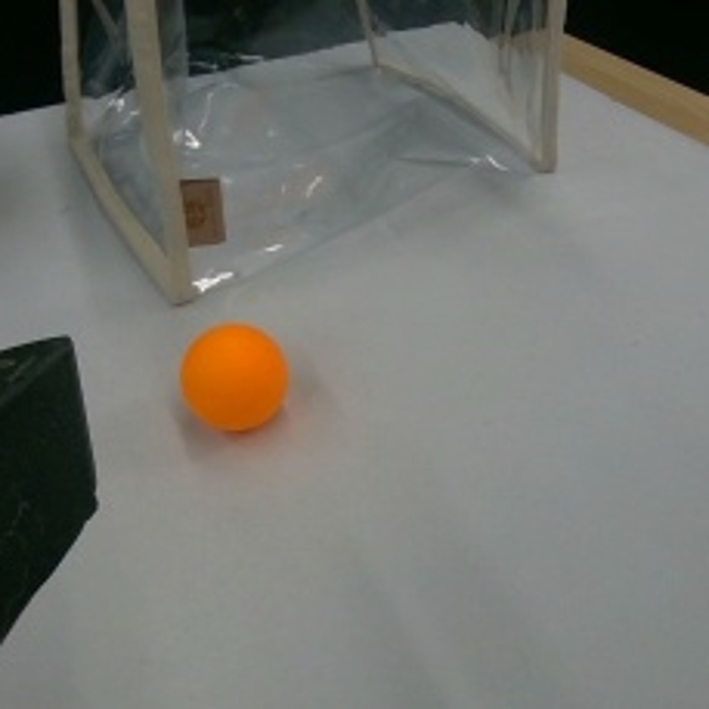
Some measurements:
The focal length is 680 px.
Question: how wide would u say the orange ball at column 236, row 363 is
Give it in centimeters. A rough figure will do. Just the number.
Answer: 4

